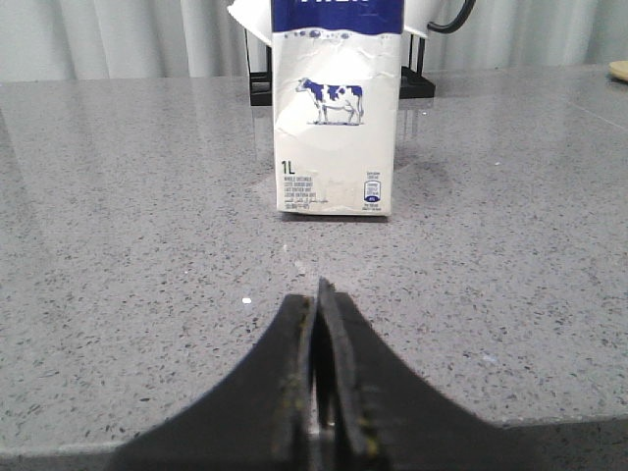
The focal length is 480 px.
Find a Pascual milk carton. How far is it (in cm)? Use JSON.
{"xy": [337, 58], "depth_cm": 26.7}
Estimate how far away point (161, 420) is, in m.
0.177
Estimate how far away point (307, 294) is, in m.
0.242
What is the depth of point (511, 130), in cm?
47.0
